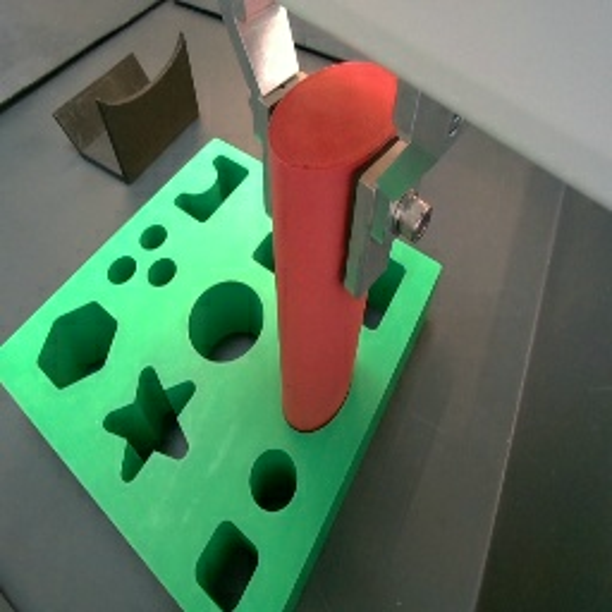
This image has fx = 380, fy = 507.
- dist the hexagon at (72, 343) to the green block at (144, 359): 7.6 cm
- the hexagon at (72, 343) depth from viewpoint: 28.2 cm
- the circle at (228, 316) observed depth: 30.1 cm
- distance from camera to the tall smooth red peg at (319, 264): 13.8 cm
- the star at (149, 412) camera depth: 25.3 cm
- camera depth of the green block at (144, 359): 24.9 cm
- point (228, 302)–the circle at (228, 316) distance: 1.3 cm
